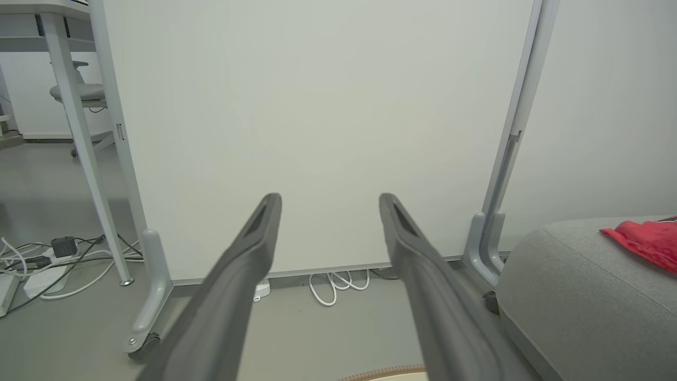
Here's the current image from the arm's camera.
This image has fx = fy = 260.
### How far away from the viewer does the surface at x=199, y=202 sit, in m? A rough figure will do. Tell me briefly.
Seen from the camera, the surface at x=199, y=202 lies at a depth of 0.65 meters.

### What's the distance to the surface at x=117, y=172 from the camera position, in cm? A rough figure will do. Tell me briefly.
In this image, the depth of the surface at x=117, y=172 is roughly 172 centimeters.

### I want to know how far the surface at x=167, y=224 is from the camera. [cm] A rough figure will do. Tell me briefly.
The estimated depth of the surface at x=167, y=224 from the camera is 65 centimeters.

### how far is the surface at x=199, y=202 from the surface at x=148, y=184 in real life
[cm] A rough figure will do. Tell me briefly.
Measured point to point, the surface at x=148, y=184 and the surface at x=199, y=202 are 12 centimeters apart.

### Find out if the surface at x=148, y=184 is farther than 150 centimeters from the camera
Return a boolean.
false

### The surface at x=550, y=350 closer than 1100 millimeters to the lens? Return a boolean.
true

